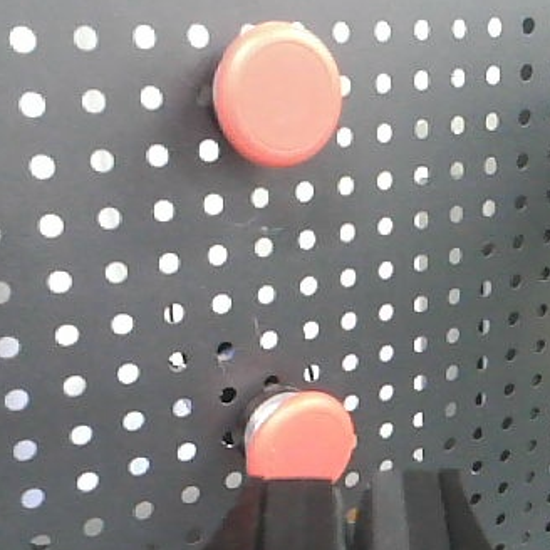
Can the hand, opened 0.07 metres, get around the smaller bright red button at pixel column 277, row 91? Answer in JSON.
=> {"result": true}
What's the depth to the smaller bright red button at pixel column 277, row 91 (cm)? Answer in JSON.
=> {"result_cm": 23.1}
